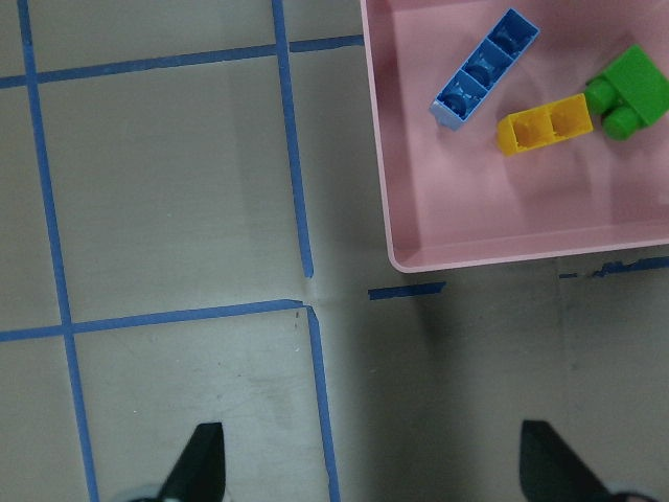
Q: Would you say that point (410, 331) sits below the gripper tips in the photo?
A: nope
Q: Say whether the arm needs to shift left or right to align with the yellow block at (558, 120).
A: right
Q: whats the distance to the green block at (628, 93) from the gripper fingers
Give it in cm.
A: 40.2 centimeters
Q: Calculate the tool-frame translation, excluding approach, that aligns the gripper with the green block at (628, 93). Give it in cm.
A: right by 24.0 centimeters, up by 16.7 centimeters
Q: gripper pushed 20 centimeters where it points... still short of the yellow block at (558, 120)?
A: yep
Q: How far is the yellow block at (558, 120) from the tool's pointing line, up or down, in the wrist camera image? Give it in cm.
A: up by 14.4 centimeters
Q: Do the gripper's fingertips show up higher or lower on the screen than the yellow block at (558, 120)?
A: lower
